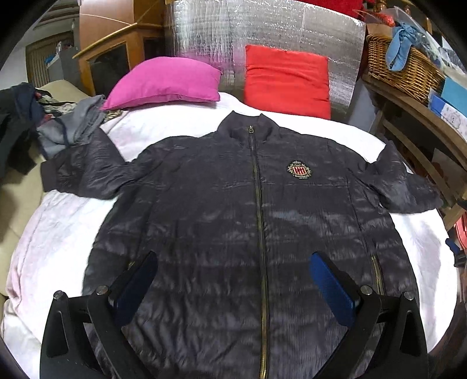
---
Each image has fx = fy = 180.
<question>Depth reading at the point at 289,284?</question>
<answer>about 0.178 m</answer>
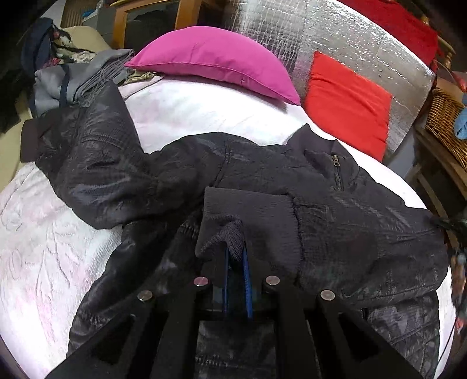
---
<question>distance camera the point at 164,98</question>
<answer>about 0.339 m</answer>
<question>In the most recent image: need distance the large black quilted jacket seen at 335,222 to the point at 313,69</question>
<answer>about 0.668 m</answer>
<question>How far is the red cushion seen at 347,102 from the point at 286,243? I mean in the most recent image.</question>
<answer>about 0.638 m</answer>
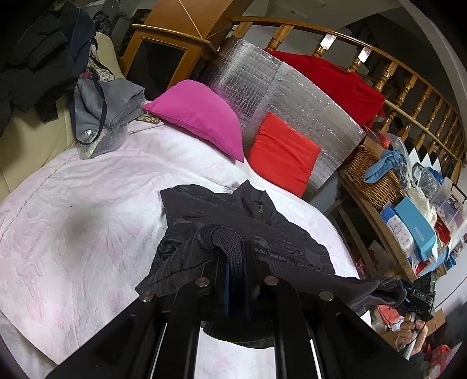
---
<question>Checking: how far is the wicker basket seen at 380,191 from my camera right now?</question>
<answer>about 0.696 m</answer>
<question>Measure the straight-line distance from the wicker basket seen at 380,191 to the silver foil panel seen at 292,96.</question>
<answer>about 0.697 m</answer>
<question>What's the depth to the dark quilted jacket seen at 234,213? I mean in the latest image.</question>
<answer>about 0.455 m</answer>
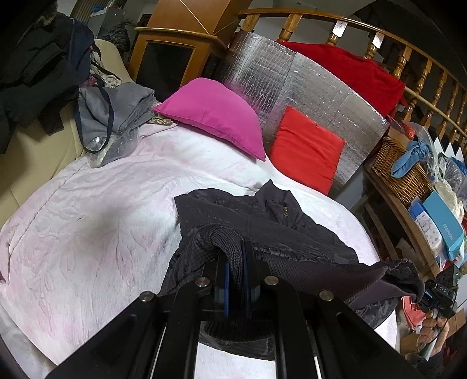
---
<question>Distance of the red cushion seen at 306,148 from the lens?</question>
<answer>about 0.825 m</answer>
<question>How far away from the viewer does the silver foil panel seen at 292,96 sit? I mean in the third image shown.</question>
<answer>about 0.848 m</answer>
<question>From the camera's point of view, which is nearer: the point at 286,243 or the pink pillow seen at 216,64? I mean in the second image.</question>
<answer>the point at 286,243</answer>
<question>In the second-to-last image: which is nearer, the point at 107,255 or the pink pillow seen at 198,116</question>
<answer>the point at 107,255</answer>
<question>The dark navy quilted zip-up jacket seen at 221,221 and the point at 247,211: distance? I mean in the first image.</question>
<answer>about 0.040 m</answer>
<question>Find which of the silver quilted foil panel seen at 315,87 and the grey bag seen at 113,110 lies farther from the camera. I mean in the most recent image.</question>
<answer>the silver quilted foil panel</answer>
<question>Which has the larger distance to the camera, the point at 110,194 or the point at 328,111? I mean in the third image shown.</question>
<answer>the point at 328,111</answer>
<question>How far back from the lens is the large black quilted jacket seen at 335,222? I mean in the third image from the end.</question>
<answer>about 0.170 m</answer>
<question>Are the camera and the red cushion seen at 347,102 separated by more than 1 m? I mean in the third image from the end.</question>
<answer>nope</answer>
